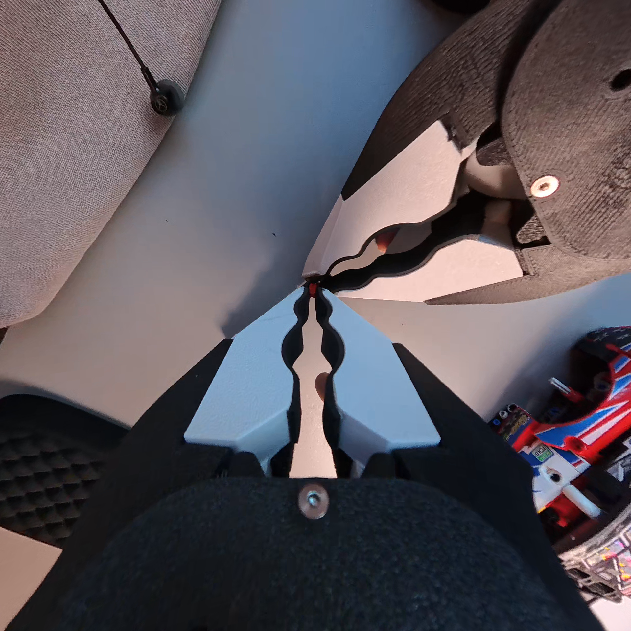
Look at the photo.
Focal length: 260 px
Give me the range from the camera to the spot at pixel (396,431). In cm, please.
6.6 centimeters
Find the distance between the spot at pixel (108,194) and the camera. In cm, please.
13.8 centimeters
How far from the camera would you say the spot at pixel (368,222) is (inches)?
4.3 inches
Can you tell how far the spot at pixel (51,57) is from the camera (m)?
0.097 meters
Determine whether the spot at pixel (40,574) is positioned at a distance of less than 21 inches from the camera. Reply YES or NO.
YES
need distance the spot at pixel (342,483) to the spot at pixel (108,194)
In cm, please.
17.2 centimeters
